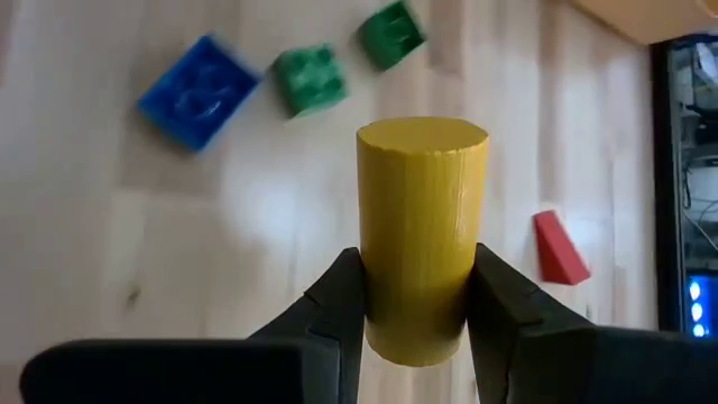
<question>If x runs from the photo's left edge rightward, is the red block @ x=564, y=271's x minus the yellow cylinder @ x=422, y=155's x positive?</question>
<answer>Yes.</answer>
<question>In a Cartesian frame with y pointing up over the image, would subtracting the y of the yellow cylinder @ x=422, y=155 from the y of the red block @ x=564, y=271 give a negative or positive number?</question>
<answer>Negative.</answer>
<question>After a quarter turn counterclockwise, is the blue block @ x=195, y=95 above or below the red block @ x=564, y=271?</question>
<answer>Below.</answer>
<question>Plotting raw top-origin pixel (x, y) centers on a standard y-up chart, which point sits nearer the chart's bottom, the blue block @ x=195, y=95 or the red block @ x=564, y=271?</question>
<answer>The blue block.</answer>
<question>If the only one of the red block @ x=564, y=271 and the blue block @ x=195, y=95 left unmoved is the one nearest the lens, is the red block @ x=564, y=271 left unmoved?</question>
<answer>No.</answer>
<question>A vertical line sweeps across the photo from right to left. Which does it reach last, the yellow cylinder @ x=422, y=155 or the blue block @ x=195, y=95?</question>
<answer>The blue block.</answer>
